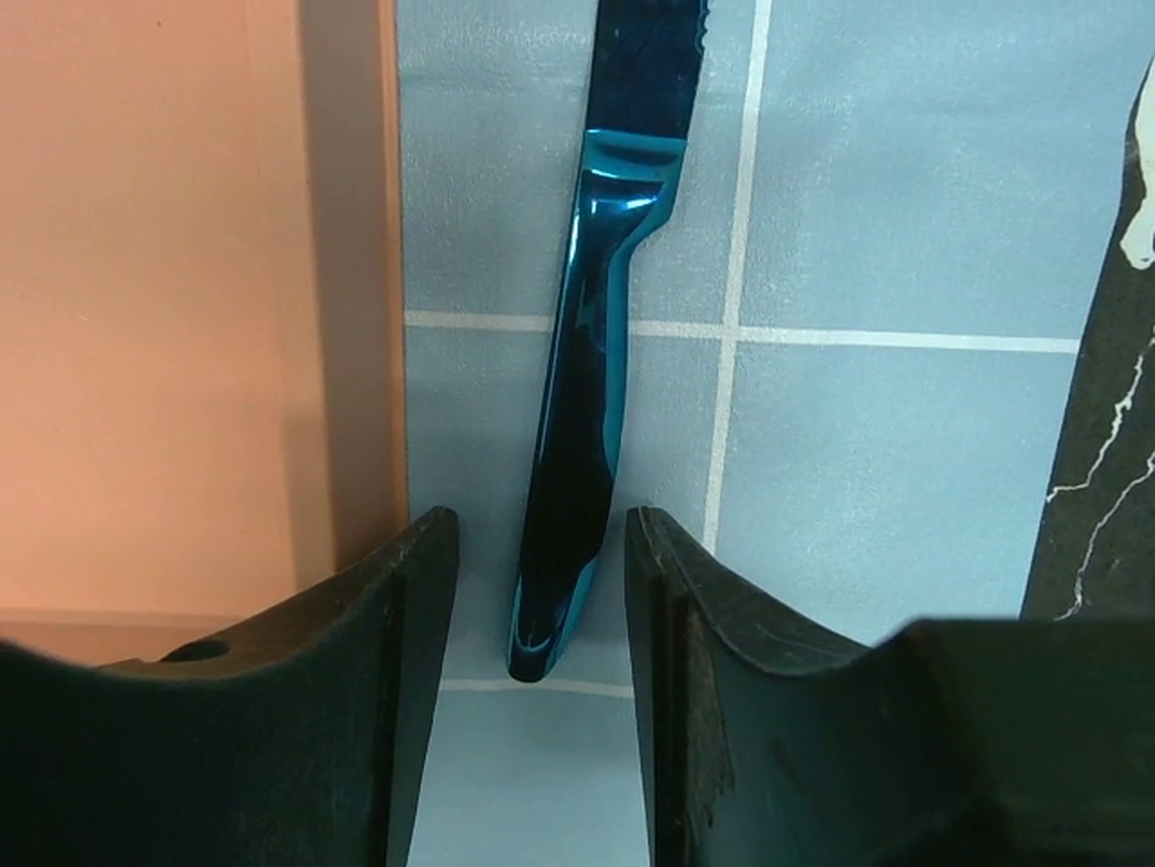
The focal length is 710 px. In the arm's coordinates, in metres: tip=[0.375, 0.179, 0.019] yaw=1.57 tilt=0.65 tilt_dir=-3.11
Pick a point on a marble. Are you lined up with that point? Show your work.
Marble: pixel (1092, 568)
Going straight down, the gripper lands at: (540, 519)
Offset right in the picture ≈ 0.127 m
Offset up in the picture ≈ -0.013 m
Picture right, in the arm's axes = (cos(yaw), sin(yaw)) = (cos(1.57), sin(1.57)) = (0.001, 1.000)
Picture up, in the arm's axes = (-sin(yaw), cos(yaw)) = (-1.000, 0.001)
Move = offset right × picture right + offset up × picture up = 0.127 × (0.001, 1.000) + (-0.013) × (-1.000, 0.001) = (0.013, 0.127) m
Goal = tip + move = (0.375, 0.179) + (0.013, 0.127) = (0.388, 0.306) m
Length of the move = √(0.013² + 0.127²) = 0.128 m
Lined up (within 0.02 m)? 0.128 ≥ 0.02, so no
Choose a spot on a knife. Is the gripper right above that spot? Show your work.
Knife: pixel (646, 40)
Going straight down, the gripper lands at: (540, 519)
Offset right in the picture ≈ 0.020 m
Offset up in the picture ≈ 0.092 m
Picture right, in the arm's axes = (cos(yaw), sin(yaw)) = (cos(1.57), sin(1.57)) = (0.001, 1.000)
Picture up, in the arm's axes = (-sin(yaw), cos(yaw)) = (-1.000, 0.001)
Move = offset right × picture right + offset up × picture up = 0.020 × (0.001, 1.000) + 0.092 × (-1.000, 0.001) = (-0.092, 0.020) m
Goal = tip + move = (0.375, 0.179) + (-0.092, 0.020) = (0.283, 0.199) m
Length of the move = √((-0.092)² + 0.020²) = 0.094 m
Lined up (within 0.02 m)? 0.094 ≥ 0.02, so no
